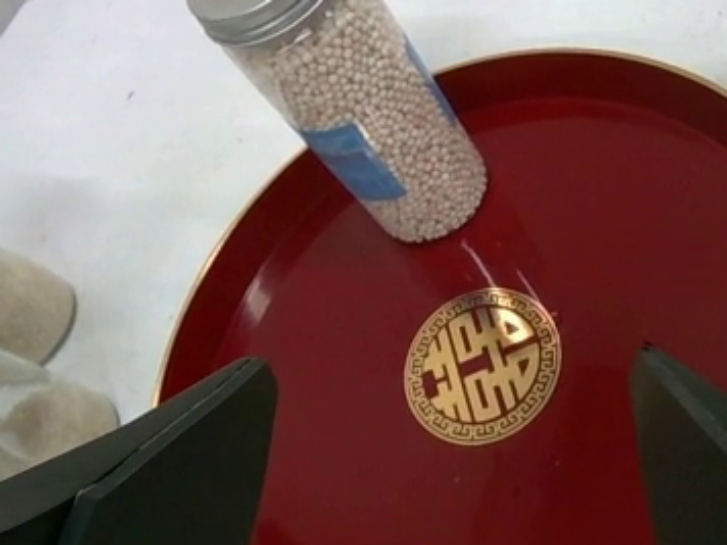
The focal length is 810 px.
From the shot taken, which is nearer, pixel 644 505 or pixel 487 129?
pixel 644 505

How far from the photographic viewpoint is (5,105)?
640 millimetres

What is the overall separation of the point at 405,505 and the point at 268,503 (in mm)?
65

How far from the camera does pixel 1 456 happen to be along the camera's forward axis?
14.52 inches

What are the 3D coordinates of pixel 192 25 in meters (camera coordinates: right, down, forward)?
(-0.116, -0.171, 0.574)

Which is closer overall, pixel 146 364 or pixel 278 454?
pixel 278 454

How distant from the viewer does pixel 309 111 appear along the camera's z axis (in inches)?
12.03

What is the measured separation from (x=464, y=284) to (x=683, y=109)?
0.123 m

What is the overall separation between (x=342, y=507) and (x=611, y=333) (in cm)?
13.1

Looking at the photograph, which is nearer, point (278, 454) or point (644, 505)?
point (644, 505)

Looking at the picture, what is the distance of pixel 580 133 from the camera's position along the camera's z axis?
1.201 feet

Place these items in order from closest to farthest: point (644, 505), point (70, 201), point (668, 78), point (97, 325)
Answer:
1. point (644, 505)
2. point (668, 78)
3. point (97, 325)
4. point (70, 201)

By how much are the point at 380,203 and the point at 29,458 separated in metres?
0.193

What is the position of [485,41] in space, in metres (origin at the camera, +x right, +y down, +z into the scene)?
(0.066, -0.125, 0.430)

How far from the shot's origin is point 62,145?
576 mm

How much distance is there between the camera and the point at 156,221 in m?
0.486

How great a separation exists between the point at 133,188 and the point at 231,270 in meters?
0.133

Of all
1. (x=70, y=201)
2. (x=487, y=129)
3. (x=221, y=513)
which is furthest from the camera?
(x=70, y=201)

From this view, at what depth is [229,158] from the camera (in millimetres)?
483

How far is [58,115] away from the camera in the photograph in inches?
23.51

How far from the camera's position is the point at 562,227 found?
34.7 cm

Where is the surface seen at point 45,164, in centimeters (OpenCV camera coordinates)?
(-21.1, -7.3, 57.3)

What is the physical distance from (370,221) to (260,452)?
26.5cm
